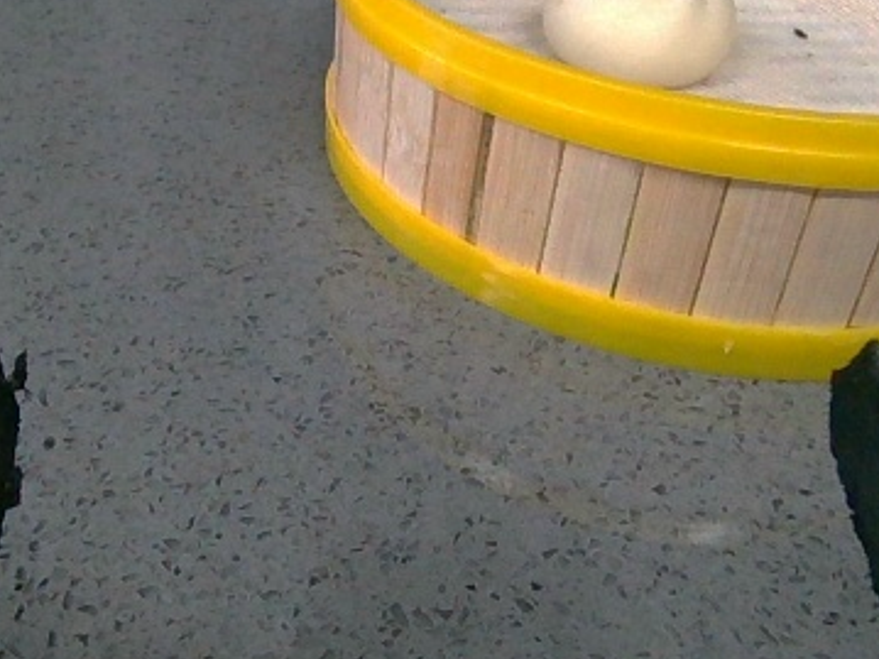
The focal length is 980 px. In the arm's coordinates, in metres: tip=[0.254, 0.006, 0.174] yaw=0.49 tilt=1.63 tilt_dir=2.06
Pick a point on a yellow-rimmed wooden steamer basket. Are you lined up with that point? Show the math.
Yellow-rimmed wooden steamer basket: at (696, 229)
Going straight down, the gripper lands: below the picture
Offset right in the picture ≈ 0.070 m
Offset up in the picture ≈ 0.100 m
Picture right, in the arm's axes = (cos(yaw), sin(yaw)) = (cos(0.49), sin(0.49)) = (0.882, 0.471)
Picture up, in the arm's axes = (-sin(yaw), cos(yaw)) = (-0.471, 0.882)
Move = offset right × picture right + offset up × picture up = 0.070 × (0.882, 0.471) + 0.100 × (-0.471, 0.882) = (0.015, 0.121) m
Target = tip + move = (0.254, 0.006) + (0.015, 0.121) = (0.269, 0.127) m
Distance to move = √(0.015² + 0.121²) = 0.122 m
Lined up (within 0.02 m)? 0.122 ≥ 0.02, so no
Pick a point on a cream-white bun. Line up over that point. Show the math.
Cream-white bun: at (640, 15)
Going straight down, the gripper lands: below the picture
Offset right in the picture ≈ 0.081 m
Offset up in the picture ≈ 0.190 m
Picture right, in the arm's axes = (cos(yaw), sin(yaw)) = (cos(0.49), sin(0.49)) = (0.882, 0.471)
Picture up, in the arm's axes = (-sin(yaw), cos(yaw)) = (-0.471, 0.882)
Move = offset right × picture right + offset up × picture up = 0.081 × (0.882, 0.471) + 0.190 × (-0.471, 0.882) = (-0.018, 0.206) m
Target = tip + move = (0.254, 0.006) + (-0.018, 0.206) = (0.236, 0.212) m
Distance to move = √((-0.018)² + 0.206²) = 0.207 m
Lined up before the move (within 0.02 m)? 0.207 ≥ 0.02, so no
